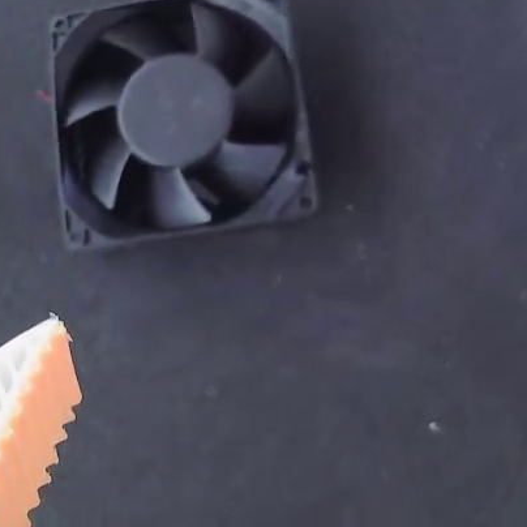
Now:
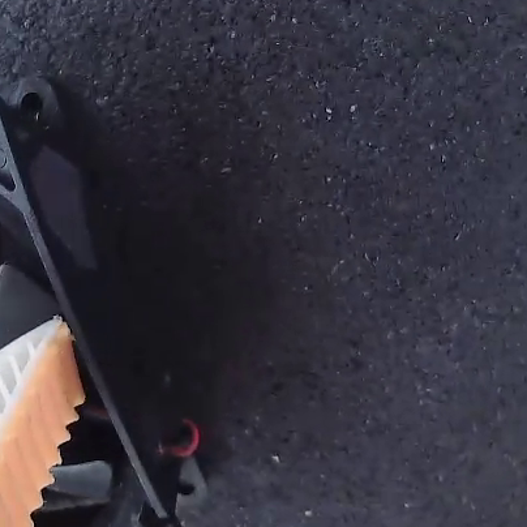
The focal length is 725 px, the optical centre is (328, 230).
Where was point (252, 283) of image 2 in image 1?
[352, 109]
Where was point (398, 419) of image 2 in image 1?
[415, 193]
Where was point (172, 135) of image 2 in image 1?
[326, 41]
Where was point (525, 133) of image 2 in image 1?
[474, 63]
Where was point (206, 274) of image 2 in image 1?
[332, 102]
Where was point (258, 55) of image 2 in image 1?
[365, 16]
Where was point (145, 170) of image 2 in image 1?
[312, 53]
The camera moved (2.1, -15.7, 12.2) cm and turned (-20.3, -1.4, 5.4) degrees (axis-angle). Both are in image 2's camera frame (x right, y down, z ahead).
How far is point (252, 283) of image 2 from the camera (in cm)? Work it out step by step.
In image 1: (352, 109)
Lens distortion: small
With the camera's turn undone = (352, 109) rotated by (20.3, 1.4, -5.4) degrees = (348, -188)
Disparity in y = -188 - 283 = -471 px
Pixels from centre = -188 - 230 = -418 px
Depth = (focal length * move down - pixels from centre * move ahead) / disparity = (725 * (-15.7) - (-418) * 12.2) / (-471) = (-11382.5 - (-5099.6)) / (-471) = -6282.9 / (-471) = 13.3 cm
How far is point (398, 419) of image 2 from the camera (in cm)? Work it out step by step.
In image 1: (415, 193)
Lens distortion: too large to triangulate
Depth ~ 14.4 cm
